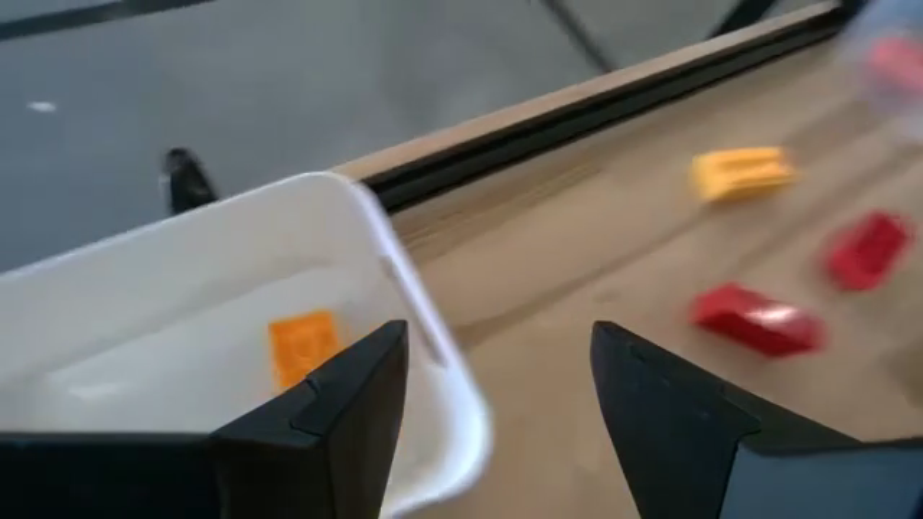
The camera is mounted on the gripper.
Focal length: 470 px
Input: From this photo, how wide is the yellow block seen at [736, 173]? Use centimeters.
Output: 3.4 centimeters
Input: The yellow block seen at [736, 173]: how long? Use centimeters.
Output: 6.9 centimeters
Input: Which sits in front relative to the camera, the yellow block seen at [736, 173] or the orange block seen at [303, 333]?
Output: the orange block
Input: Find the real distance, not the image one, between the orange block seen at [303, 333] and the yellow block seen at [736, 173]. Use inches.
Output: 12.0 inches
